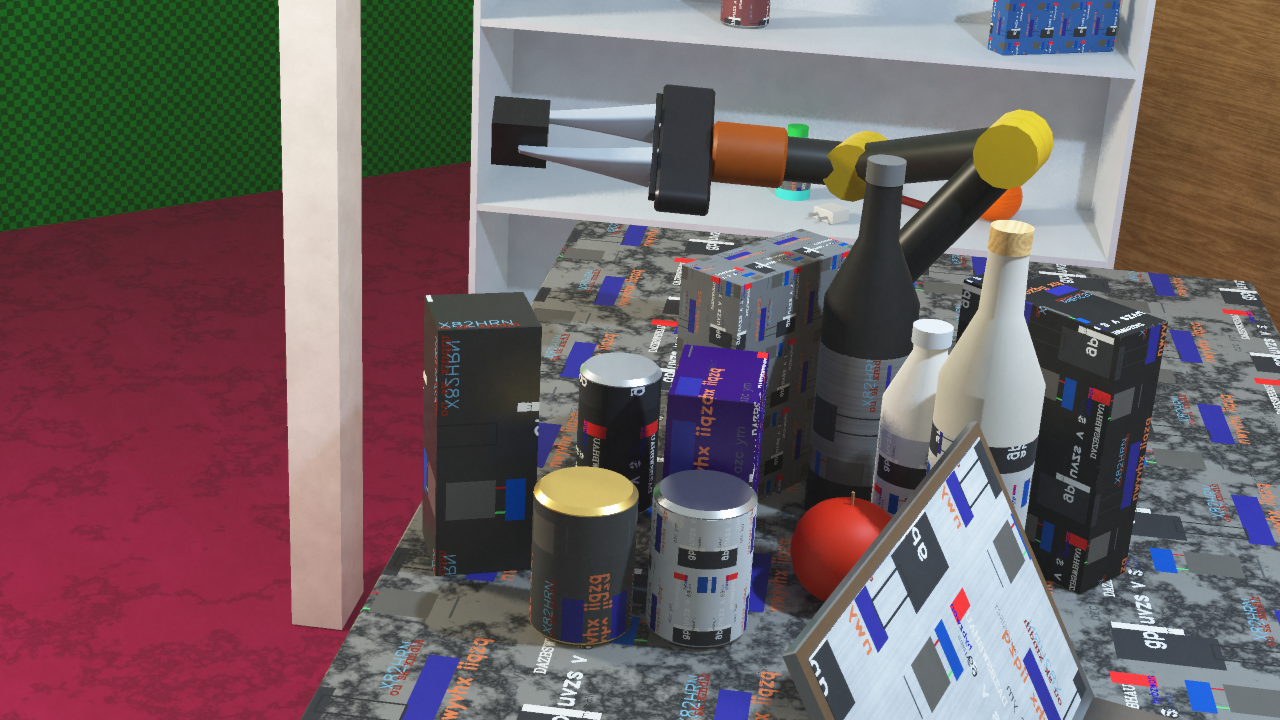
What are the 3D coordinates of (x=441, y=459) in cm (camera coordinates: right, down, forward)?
(-14.6, 7.3, 134.9)

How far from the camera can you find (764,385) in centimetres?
137.8

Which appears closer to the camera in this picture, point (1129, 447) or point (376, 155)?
point (1129, 447)

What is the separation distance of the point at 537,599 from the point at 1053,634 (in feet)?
1.172

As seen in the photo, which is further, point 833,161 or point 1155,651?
point 833,161

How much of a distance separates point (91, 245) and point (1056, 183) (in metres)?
2.792

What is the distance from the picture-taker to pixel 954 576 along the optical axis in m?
1.124

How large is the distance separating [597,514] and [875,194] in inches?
13.73

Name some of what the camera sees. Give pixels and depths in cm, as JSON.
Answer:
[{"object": "box", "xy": [480, 431], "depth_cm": 134.8}, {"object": "bottle", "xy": [861, 342], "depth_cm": 143.1}]

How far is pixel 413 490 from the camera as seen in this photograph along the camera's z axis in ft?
11.284

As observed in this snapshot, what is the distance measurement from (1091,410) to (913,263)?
247mm

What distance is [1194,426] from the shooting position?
1728mm

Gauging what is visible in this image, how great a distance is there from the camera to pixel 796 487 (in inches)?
61.44

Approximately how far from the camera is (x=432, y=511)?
1.383 metres

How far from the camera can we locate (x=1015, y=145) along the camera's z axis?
1.475 meters

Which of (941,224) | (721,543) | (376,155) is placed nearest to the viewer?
(721,543)

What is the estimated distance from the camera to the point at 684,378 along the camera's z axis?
135.0 cm

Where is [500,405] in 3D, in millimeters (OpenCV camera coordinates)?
(-102, 33, 1344)
